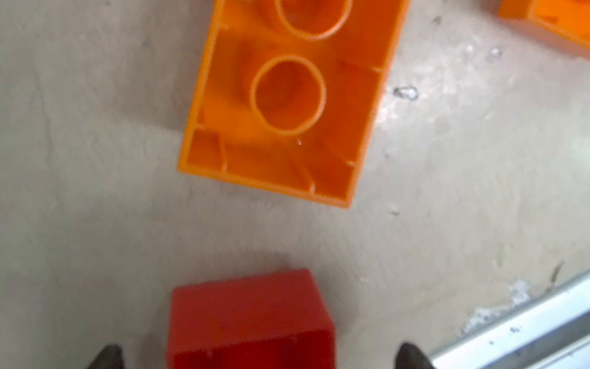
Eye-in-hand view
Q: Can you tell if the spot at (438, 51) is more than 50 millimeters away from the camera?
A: Yes.
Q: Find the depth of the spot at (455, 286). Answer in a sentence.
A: The spot at (455, 286) has a depth from the camera of 124 millimeters.
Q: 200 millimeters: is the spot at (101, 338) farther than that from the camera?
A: No.
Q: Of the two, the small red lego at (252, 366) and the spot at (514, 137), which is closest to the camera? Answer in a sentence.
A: Between the small red lego at (252, 366) and the spot at (514, 137), the one closer to the camera is the small red lego at (252, 366).
